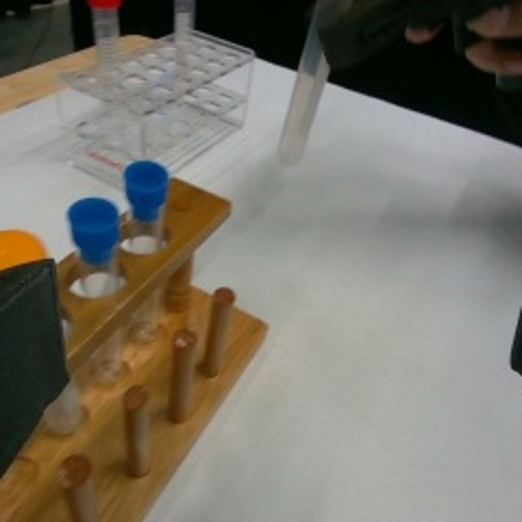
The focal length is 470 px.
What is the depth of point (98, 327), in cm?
16.5
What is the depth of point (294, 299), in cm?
30.5
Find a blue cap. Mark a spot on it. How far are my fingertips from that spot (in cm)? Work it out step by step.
Where the fingertips would meet: pixel (283, 292), depth: about 11.4 cm
Blue cap: pixel (92, 212), depth: about 15.4 cm
Forward = object depth - fingertip depth = 15.4 - 11.4 = 4.0 cm
Right of the fingertips: about -5.9 cm
Down from the fingertips: about -2.4 cm
Total distance = sqrt(forward^2 + right^2 + down^2) = sqrt(4.0^2 + (-5.9)^2 + (-2.4)^2) = 7.5 cm
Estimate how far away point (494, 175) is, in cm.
45.7
